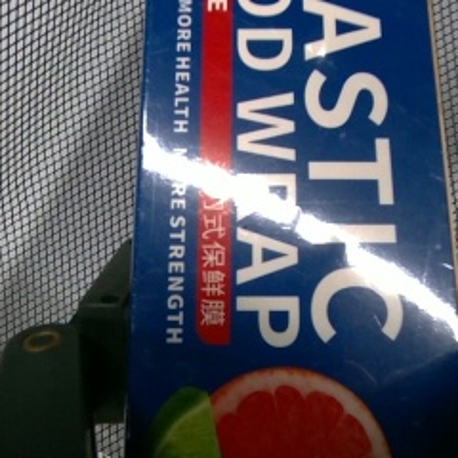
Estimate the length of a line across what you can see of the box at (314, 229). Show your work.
True size ≈ 4.9 cm
Edge pixels: (136, 229), (451, 229)
Apparent size = 451 - 136 = 315 px
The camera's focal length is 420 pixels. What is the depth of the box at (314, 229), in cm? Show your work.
Depth = focal length * true size / apparent size = 420 * 4.9 / 315 = 6.5 cm
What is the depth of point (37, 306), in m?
0.193
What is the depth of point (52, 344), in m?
0.065
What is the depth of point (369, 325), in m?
0.061
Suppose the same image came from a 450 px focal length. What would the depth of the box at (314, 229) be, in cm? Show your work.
Depth = focal length * true size / apparent size = 450 * 4.9 / 315 = 7.0 cm
